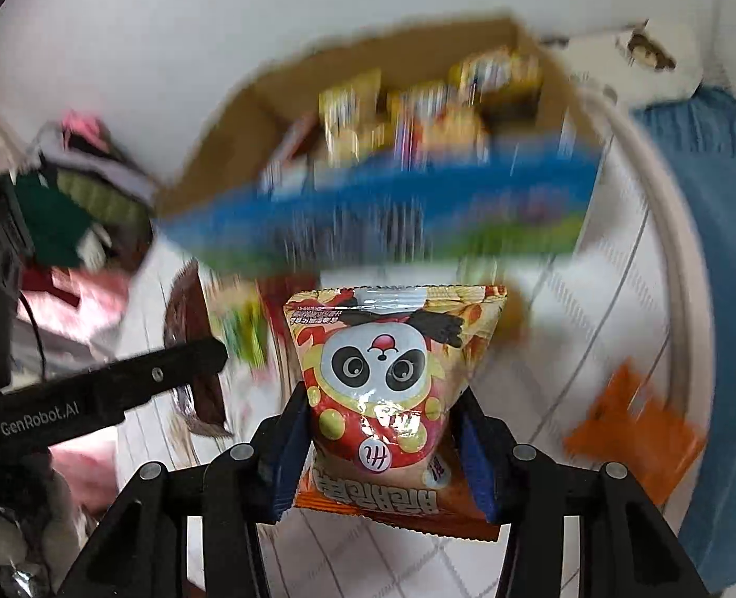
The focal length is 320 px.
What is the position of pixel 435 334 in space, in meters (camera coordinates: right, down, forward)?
(0.022, 0.011, 0.103)

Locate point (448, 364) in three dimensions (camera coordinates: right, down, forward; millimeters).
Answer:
(24, 20, 95)

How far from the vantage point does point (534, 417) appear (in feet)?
0.65

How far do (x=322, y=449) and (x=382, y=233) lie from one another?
0.16 m

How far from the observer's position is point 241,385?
305 mm

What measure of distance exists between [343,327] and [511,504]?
0.08 m

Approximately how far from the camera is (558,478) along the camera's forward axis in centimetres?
5.8

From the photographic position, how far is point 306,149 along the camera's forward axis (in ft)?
1.23

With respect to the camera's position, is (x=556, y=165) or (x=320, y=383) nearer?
(x=320, y=383)

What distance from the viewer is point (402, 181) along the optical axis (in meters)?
0.17

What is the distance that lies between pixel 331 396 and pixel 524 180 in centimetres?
15.0

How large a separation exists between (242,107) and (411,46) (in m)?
0.24

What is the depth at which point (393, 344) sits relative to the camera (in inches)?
4.05

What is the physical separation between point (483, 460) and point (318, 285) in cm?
24.9

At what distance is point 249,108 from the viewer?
14.83 inches

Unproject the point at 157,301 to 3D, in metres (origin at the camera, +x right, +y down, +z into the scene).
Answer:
(-0.326, 0.001, 0.424)

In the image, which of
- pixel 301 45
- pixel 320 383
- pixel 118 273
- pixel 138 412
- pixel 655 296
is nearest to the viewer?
pixel 320 383

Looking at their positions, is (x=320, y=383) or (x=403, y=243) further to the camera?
(x=403, y=243)

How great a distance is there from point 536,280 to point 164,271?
507 millimetres

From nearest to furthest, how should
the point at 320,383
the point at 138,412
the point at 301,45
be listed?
the point at 320,383 < the point at 138,412 < the point at 301,45

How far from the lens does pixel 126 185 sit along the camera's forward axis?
1.39 metres

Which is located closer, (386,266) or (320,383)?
(320,383)

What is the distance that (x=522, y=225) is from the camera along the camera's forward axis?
0.20m
